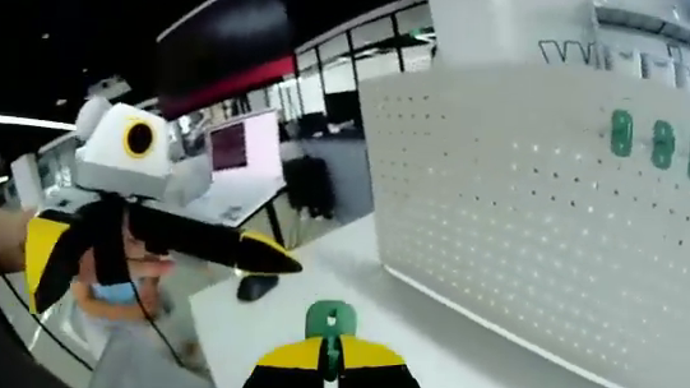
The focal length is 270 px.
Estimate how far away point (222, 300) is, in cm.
52.8
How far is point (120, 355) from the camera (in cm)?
21.5
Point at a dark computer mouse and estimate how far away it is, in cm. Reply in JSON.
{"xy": [253, 287], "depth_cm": 52.6}
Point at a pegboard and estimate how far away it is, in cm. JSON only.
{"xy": [473, 156], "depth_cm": 29.8}
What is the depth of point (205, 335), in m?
0.436
